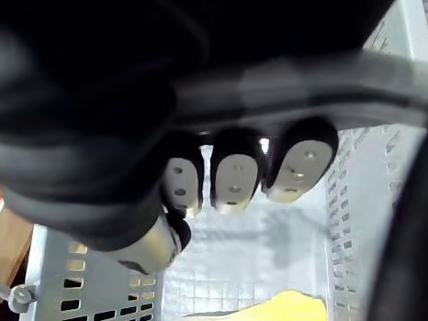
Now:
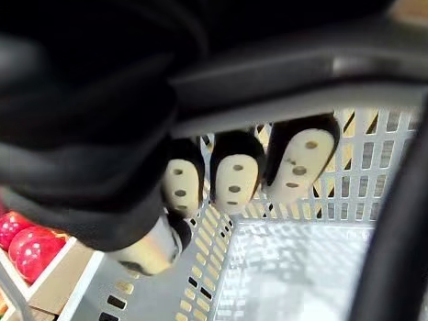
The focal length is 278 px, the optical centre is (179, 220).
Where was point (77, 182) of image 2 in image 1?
on the gripper
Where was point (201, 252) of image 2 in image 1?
hidden
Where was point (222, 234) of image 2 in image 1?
hidden
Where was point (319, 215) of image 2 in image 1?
hidden
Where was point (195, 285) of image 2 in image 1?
hidden
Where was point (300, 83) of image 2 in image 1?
on the gripper
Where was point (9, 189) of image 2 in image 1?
on the gripper
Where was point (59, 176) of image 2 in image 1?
on the gripper
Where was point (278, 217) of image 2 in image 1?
hidden
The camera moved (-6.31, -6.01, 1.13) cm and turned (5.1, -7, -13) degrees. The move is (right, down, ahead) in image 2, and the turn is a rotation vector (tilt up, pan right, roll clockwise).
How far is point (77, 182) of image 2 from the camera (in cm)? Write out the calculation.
Same point in image 1: it moves with the camera, so can't triangulate
Depth ≈ 6.0 cm
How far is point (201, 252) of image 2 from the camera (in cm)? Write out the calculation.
Same point in image 1: hidden, so can't triangulate
Depth ≈ 30.5 cm
